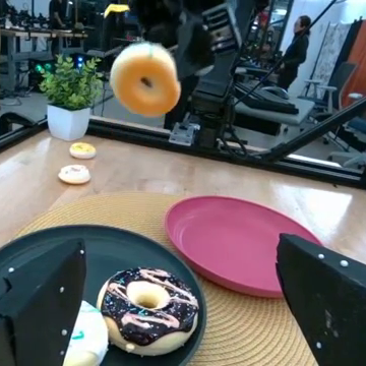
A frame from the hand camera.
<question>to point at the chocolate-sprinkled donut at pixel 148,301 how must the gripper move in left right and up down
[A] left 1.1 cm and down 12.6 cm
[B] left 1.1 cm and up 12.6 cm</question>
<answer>A</answer>
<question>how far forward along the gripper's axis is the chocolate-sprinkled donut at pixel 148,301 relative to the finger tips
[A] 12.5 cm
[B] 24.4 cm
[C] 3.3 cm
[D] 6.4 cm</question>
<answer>A</answer>
